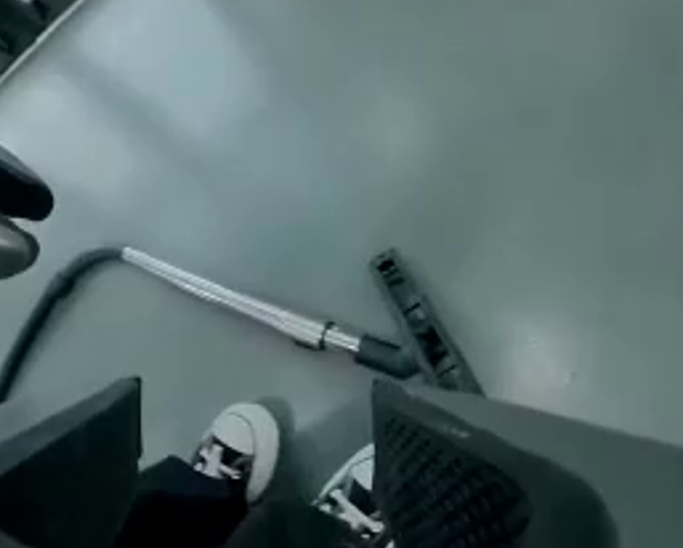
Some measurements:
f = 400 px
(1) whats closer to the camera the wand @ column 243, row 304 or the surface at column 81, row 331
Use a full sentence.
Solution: For the wand @ column 243, row 304 versus the surface at column 81, row 331, closer to the camera is the wand @ column 243, row 304.
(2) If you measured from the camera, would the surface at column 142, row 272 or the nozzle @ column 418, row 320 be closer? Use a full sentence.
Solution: The nearer to the camera, of the surface at column 142, row 272 and the nozzle @ column 418, row 320, is the nozzle @ column 418, row 320.
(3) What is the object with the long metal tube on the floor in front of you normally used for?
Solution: It is normally used for sucking up dust and dirt from floors.
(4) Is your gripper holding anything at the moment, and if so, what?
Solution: No, there is nothing held between the gripper's jaws.
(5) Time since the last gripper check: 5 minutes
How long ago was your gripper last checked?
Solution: 5 minutes ago
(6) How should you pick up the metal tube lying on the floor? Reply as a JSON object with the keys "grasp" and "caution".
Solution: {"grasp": "close the jaws around the middle of the tube and lift slowly", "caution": "avoid pulling or kinking the attached hose"}
